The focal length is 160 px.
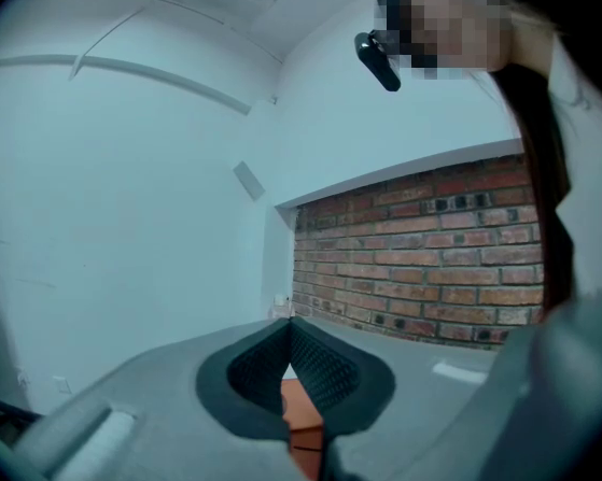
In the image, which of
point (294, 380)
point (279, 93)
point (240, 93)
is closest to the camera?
point (294, 380)

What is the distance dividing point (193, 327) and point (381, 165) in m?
1.053

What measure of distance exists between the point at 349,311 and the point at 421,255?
0.366 m

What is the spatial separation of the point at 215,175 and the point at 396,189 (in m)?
0.887

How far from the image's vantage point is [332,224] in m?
0.788

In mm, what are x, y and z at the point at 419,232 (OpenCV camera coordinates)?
(414, -26, 505)

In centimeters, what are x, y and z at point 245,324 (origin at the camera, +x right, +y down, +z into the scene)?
(-30.8, 47.2, 81.7)

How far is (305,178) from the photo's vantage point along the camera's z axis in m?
0.737

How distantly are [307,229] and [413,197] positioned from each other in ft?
1.775

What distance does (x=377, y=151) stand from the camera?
1.621 feet

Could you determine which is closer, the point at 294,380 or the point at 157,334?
the point at 294,380

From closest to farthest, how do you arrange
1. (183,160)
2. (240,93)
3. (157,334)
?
(157,334)
(183,160)
(240,93)

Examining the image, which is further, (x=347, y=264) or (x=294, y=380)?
(x=347, y=264)

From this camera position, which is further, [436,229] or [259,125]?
[259,125]

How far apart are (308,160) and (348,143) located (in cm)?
21.5

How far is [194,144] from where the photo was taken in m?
0.712

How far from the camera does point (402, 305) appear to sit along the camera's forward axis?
512 mm

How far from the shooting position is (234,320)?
2.585ft

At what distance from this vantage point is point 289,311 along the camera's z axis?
31.36 inches

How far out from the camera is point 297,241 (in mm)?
950

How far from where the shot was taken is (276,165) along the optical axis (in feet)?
3.057

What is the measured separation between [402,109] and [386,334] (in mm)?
812

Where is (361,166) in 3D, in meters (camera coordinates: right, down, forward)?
(0.217, -0.264, 0.537)
